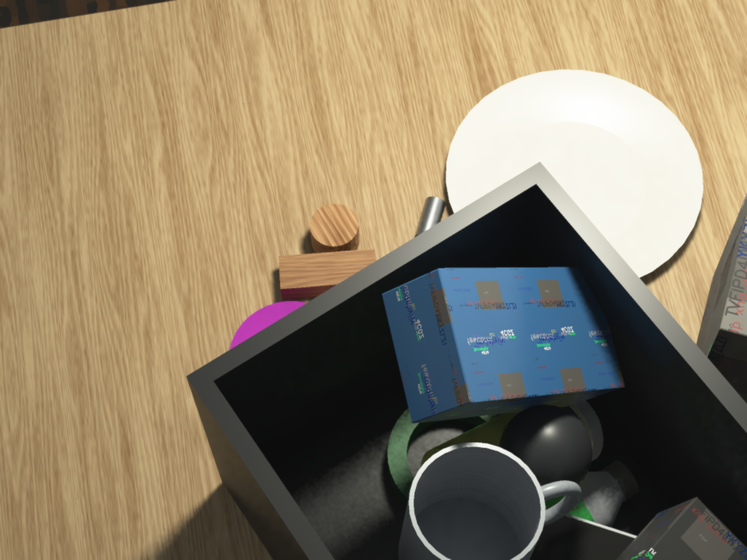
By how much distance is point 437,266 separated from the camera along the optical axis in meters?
1.086

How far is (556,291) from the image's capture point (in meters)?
1.065

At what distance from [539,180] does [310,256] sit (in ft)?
0.889

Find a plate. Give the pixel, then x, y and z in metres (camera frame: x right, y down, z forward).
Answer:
(589, 156), at (0.194, -0.111, 1.335)

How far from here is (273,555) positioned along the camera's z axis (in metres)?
1.155

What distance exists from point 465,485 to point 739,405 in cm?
19.7

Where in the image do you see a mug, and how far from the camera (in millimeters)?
(478, 506), 1064 millimeters

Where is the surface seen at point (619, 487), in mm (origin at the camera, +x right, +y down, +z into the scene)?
(191, 161, 1156)

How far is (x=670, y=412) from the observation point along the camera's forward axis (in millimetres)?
1084

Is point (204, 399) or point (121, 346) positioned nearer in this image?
point (204, 399)

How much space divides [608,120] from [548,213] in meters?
0.294

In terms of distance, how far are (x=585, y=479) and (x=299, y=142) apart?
0.416m

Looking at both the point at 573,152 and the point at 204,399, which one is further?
the point at 573,152

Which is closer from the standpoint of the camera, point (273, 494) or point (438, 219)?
point (273, 494)

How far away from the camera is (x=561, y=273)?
107.6 cm

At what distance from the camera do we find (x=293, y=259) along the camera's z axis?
1.275 m

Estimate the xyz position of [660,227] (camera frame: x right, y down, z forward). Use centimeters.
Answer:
(25.0, -4.5, 129.2)

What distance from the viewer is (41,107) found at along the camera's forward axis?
1.375 m

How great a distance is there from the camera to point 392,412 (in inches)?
48.40
